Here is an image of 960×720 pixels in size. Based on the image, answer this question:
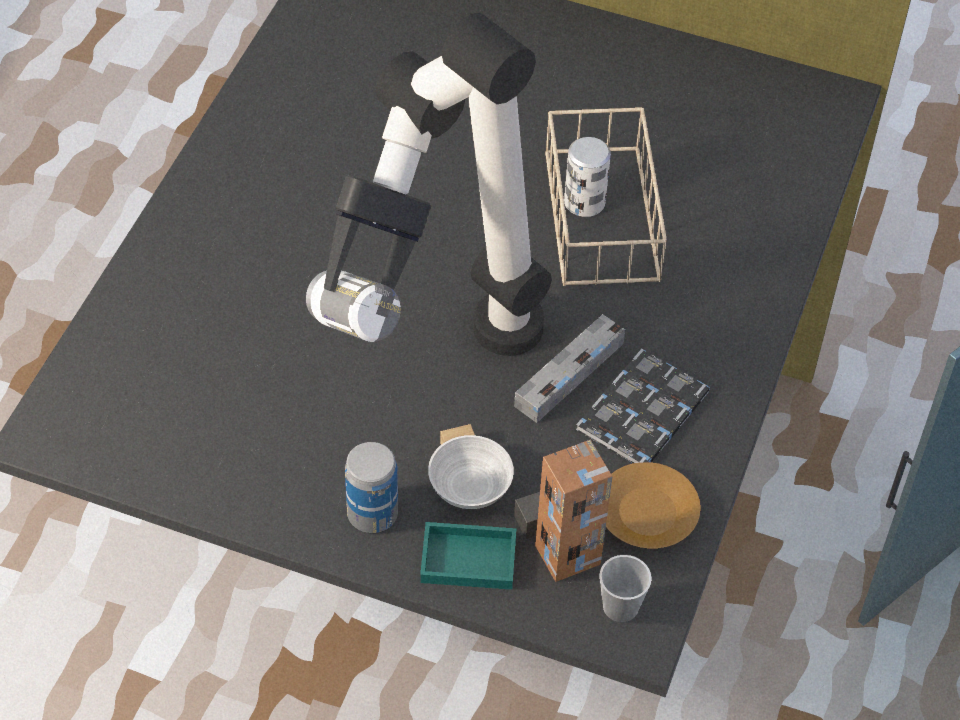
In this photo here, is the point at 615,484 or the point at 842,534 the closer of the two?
the point at 615,484

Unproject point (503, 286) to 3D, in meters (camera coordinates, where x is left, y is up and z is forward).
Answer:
(-0.034, 0.107, 2.923)

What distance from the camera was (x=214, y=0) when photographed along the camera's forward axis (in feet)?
15.44

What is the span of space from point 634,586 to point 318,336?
2.099ft

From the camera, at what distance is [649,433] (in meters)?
2.94

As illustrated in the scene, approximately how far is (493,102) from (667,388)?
24.94 inches

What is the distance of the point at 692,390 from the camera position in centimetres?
298.4

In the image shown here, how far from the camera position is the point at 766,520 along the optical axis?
3859mm

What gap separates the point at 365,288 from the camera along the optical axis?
2623mm

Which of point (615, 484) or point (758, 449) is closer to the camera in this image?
point (615, 484)

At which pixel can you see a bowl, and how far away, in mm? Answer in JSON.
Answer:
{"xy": [470, 471], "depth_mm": 2897}

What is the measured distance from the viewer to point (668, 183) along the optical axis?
10.678ft

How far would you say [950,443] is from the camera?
131.73 inches

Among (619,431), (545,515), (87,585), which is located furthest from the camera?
(87,585)

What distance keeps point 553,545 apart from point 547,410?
0.28 m

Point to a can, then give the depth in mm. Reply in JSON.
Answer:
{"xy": [587, 176], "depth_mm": 3126}

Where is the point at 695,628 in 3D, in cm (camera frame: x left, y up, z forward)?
(-39.7, -49.5, 371.0)

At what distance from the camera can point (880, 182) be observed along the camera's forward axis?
14.451 ft

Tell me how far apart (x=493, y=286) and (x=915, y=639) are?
1262mm
